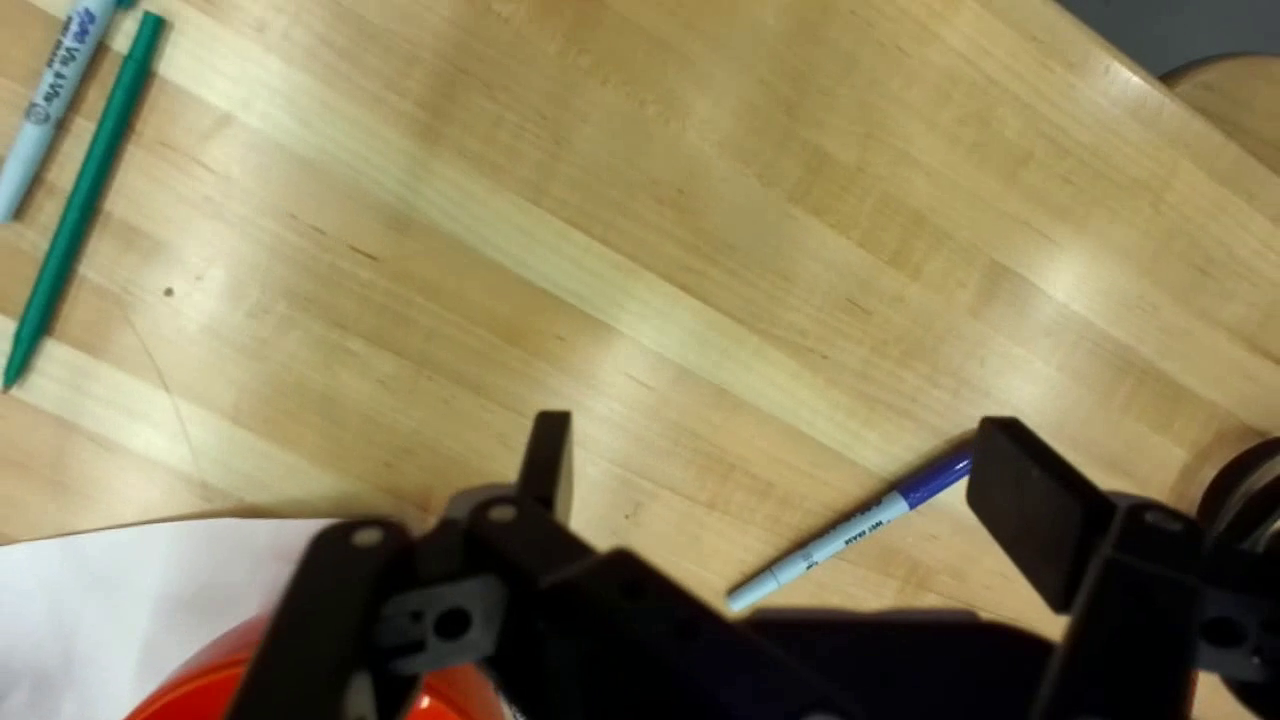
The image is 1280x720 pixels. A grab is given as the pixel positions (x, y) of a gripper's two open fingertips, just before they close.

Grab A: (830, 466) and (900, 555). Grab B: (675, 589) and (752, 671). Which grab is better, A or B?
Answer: A

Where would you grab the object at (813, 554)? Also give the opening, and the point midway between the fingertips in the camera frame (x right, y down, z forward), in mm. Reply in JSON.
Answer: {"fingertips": [[827, 499], [857, 553]], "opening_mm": 31, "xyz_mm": [89, 73, 326]}

